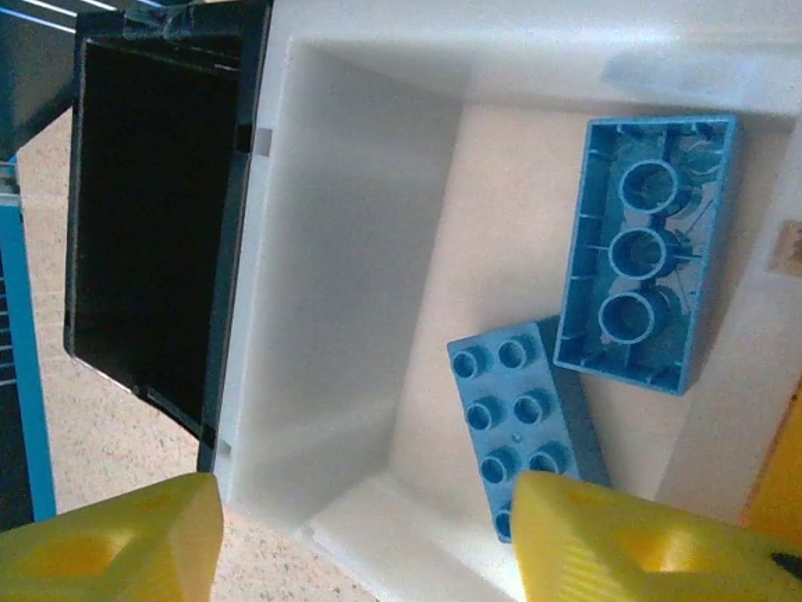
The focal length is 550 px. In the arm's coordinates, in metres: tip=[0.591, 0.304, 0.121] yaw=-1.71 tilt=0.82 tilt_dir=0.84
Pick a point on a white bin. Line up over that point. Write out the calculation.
White bin: at (371, 166)
Where the gripper would land: (551, 412)
Gap right in the image: about -0.043 m
Gap up in the image: about 0.070 m
Image right, in the arm's axes = (cos(yaw), sin(yaw)) = (cos(-1.71), sin(-1.71)) = (-0.139, -0.990)
Image up, in the arm's axes = (-sin(yaw), cos(yaw)) = (0.990, -0.139)
Move = gap right * image right + gap up * image up = -0.043 * (-0.139, -0.990) + 0.070 * (0.990, -0.139) = (0.075, 0.033) m
New position = tip + move = (0.591, 0.304) + (0.075, 0.033) = (0.666, 0.337) m
Distance to move = sqrt(0.075^2 + 0.033^2) = 0.082 m
Lined up to begin with (within 0.02 m)? 0.082 >= 0.02, so no
